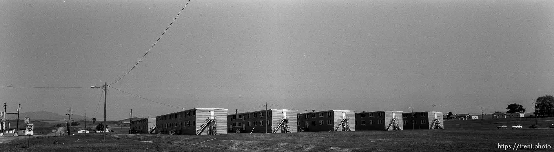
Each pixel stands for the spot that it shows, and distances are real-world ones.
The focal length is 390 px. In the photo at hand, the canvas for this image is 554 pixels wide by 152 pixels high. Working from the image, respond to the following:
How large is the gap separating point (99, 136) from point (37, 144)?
39.3 metres

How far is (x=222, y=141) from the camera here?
4931cm

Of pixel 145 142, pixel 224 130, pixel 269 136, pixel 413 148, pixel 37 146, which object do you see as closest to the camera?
pixel 413 148

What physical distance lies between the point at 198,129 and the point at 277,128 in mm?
17352

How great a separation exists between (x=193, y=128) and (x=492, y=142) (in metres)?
50.5

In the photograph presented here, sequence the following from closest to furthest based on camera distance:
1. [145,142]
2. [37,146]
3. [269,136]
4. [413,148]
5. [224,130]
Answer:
[413,148] < [37,146] < [145,142] < [269,136] < [224,130]

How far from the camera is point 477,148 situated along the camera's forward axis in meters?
27.6

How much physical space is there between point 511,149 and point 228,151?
20622 millimetres

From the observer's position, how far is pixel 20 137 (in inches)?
2660

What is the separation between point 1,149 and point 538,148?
128 feet

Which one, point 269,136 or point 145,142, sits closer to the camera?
point 145,142

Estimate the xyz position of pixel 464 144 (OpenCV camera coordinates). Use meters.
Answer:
(15.22, 5.55, 31.33)

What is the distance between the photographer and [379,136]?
50656 mm

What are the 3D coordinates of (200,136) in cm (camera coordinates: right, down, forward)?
(-1276, 999, 6419)

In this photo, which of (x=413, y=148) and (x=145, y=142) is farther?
(x=145, y=142)

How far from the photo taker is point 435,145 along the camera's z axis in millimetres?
31453

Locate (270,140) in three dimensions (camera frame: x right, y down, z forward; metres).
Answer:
(-0.82, 7.76, 46.59)

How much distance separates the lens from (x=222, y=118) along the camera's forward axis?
70.8 metres

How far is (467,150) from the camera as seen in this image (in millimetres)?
26594

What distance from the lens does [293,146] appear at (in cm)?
3788

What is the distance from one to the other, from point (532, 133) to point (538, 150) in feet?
98.4

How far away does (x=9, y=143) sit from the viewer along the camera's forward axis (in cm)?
4097

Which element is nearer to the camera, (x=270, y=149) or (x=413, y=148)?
(x=413, y=148)
